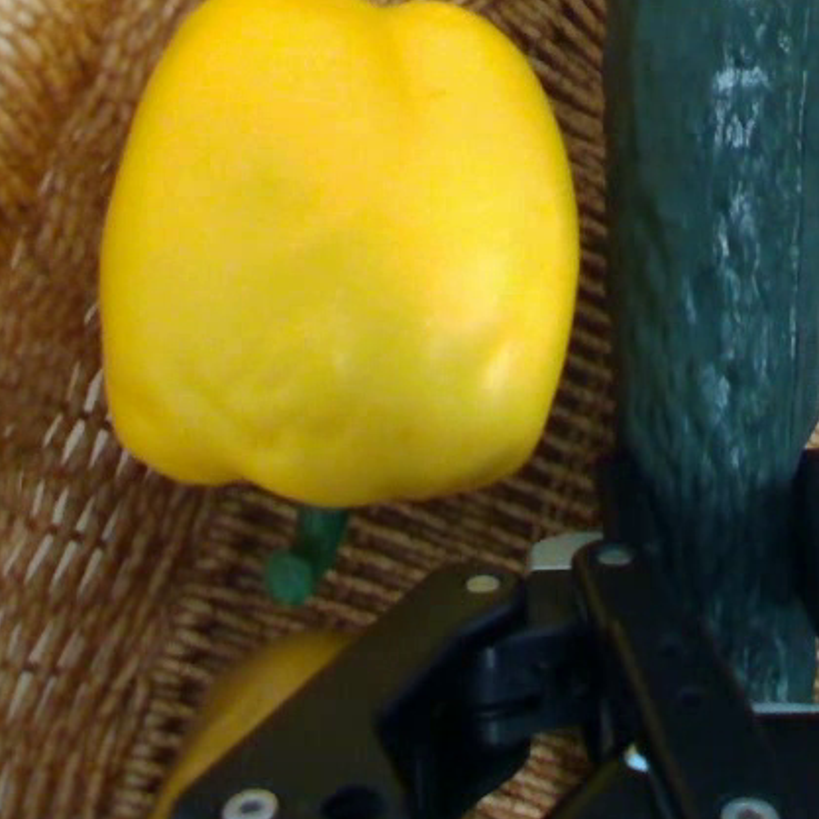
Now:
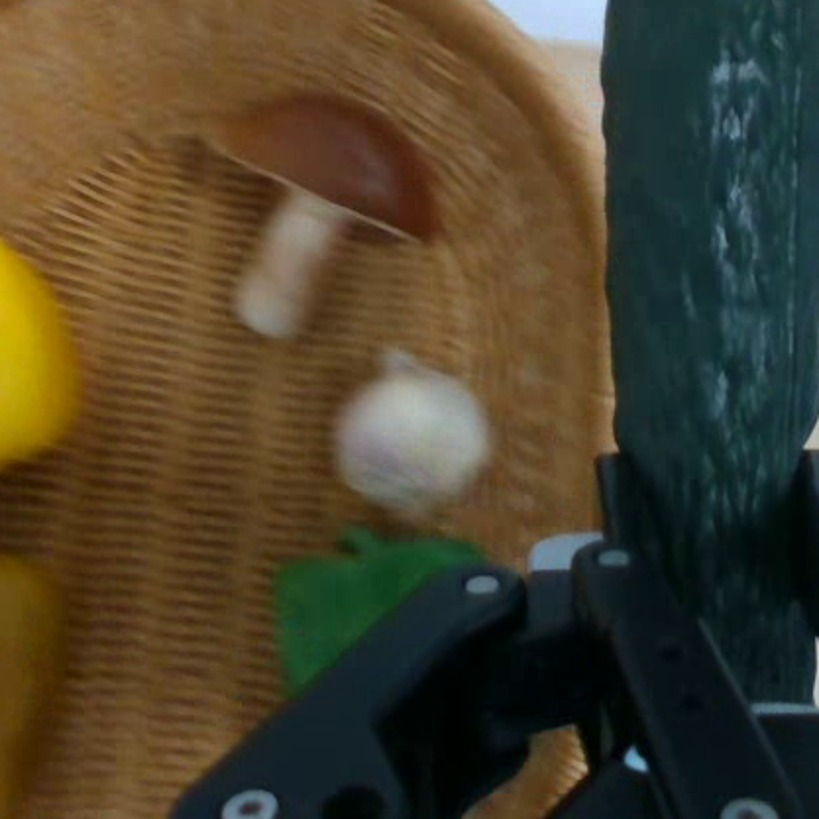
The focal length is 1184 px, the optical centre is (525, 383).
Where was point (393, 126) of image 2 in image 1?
out of view
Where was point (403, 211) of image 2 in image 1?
out of view
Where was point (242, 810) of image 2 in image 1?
on the gripper
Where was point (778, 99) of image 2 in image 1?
moved
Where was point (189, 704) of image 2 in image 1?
out of view
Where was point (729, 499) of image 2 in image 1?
moved
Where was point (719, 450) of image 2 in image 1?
moved
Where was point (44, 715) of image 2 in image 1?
out of view
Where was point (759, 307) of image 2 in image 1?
moved
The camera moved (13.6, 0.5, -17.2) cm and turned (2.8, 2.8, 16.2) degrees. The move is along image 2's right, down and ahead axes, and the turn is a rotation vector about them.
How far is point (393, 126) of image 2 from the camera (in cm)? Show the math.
Same point in image 1: out of view, so can't triangulate
Estimated depth: about 38.8 cm
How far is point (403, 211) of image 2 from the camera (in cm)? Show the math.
Same point in image 1: out of view, so can't triangulate
Estimated depth: about 37.8 cm
